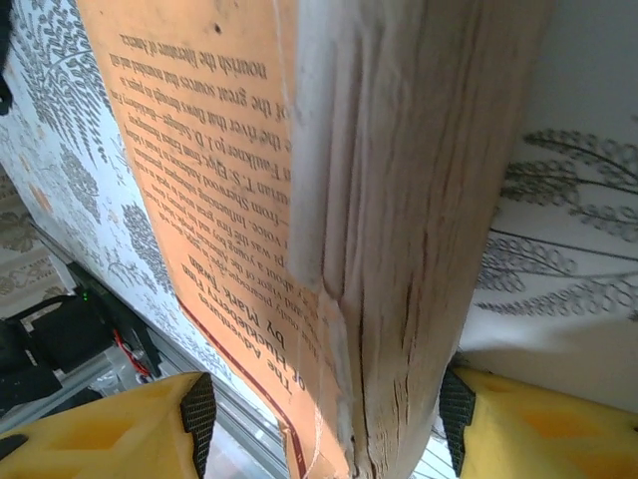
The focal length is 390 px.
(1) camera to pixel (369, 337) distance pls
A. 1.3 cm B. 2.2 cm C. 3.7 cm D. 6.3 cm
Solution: D
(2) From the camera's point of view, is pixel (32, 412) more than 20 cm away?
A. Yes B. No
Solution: A
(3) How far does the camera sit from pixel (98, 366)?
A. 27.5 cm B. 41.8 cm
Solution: B
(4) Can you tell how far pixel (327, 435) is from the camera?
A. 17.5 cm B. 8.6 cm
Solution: B
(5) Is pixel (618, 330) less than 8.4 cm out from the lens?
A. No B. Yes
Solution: B
